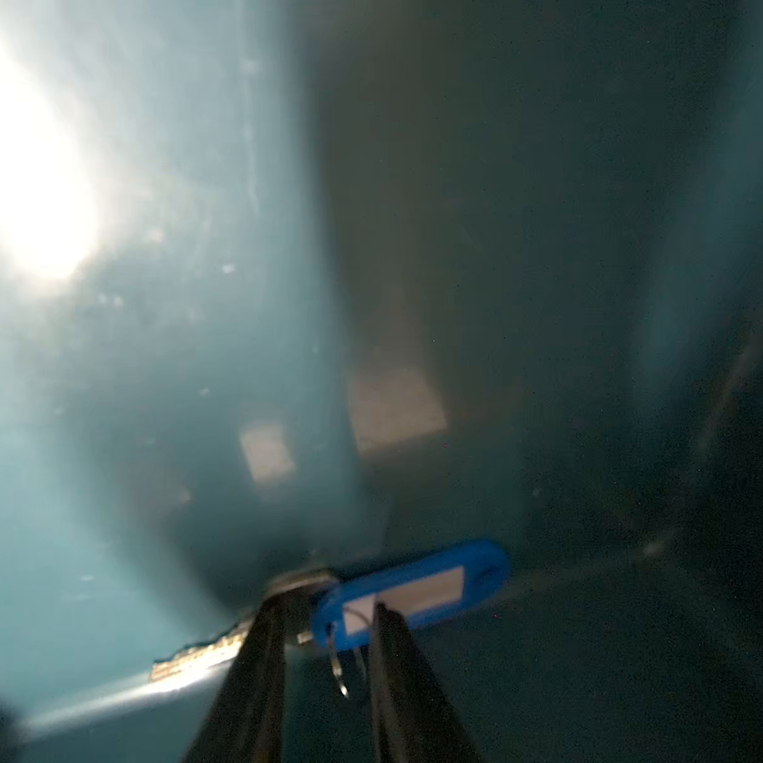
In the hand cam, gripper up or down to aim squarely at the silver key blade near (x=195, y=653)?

down

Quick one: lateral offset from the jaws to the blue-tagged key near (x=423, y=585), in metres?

right by 0.021

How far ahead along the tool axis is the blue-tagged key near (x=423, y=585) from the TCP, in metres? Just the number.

0.006

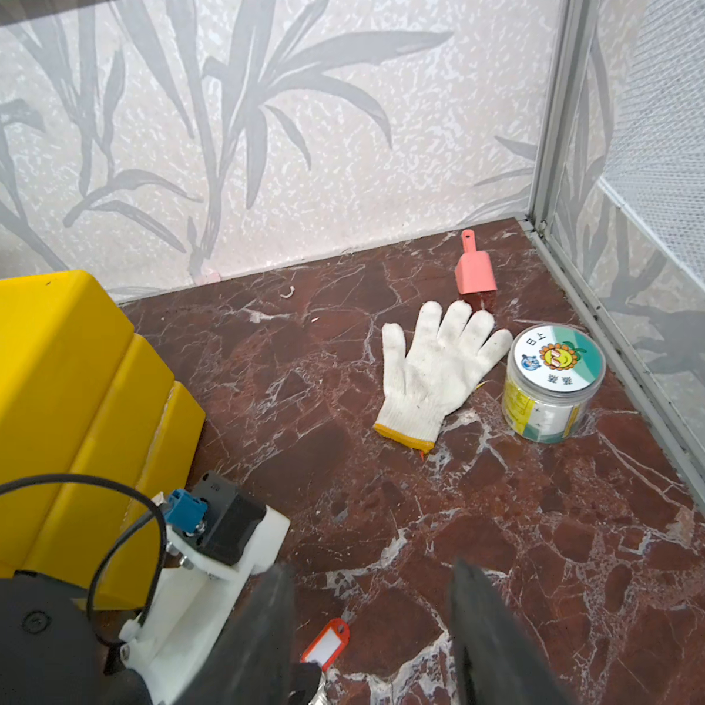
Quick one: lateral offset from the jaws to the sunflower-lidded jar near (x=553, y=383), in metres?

right by 0.165

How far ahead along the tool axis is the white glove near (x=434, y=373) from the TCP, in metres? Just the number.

0.363

